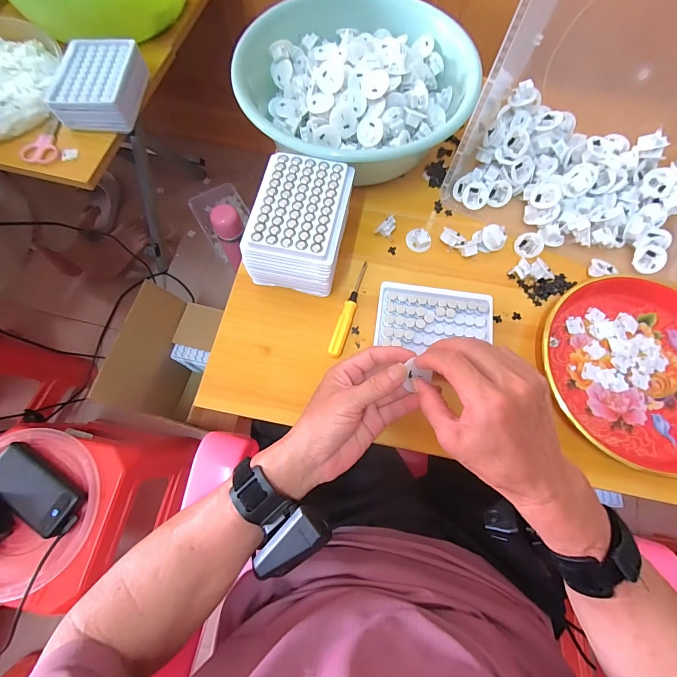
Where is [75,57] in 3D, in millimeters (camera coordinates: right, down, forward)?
(-349, -373, 462)

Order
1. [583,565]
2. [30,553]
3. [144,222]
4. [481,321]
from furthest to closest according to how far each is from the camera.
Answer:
[144,222] > [30,553] > [481,321] > [583,565]

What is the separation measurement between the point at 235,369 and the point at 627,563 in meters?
0.373

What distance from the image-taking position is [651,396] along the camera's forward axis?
1.275 feet

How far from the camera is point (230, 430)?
0.696 meters

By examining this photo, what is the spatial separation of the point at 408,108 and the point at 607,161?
0.246 meters

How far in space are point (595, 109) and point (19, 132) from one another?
29.39 inches

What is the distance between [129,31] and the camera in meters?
0.509

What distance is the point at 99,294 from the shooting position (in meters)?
0.967

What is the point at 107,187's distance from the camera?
938mm

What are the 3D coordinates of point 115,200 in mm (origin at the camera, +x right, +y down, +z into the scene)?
(-618, -384, 965)

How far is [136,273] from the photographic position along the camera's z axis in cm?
101.9

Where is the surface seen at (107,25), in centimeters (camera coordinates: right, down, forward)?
(-32.9, -44.4, 49.4)

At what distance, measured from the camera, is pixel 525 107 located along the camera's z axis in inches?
16.97

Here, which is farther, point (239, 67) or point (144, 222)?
point (144, 222)

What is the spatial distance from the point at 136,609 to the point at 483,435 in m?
0.294

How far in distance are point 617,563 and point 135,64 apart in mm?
752

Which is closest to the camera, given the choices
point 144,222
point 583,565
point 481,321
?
point 583,565

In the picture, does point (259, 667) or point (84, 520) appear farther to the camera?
point (84, 520)

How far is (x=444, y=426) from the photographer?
0.911 ft

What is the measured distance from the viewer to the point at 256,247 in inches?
13.91

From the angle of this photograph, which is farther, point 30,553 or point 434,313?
point 30,553

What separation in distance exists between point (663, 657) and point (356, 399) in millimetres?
280
